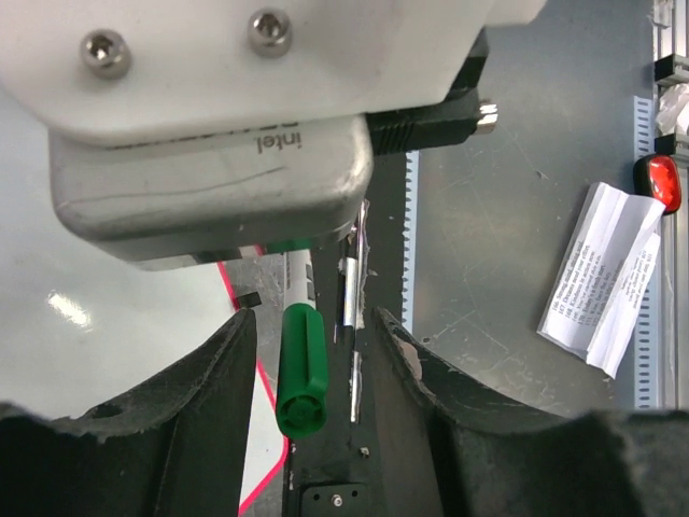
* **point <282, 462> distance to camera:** 409 millimetres.
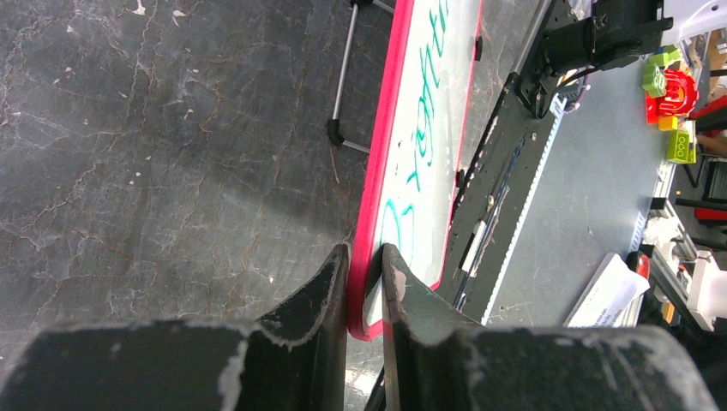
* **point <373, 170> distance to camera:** 133 millimetres.
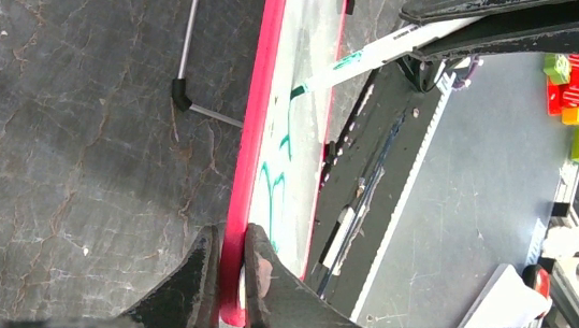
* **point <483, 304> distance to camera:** 674 millimetres.
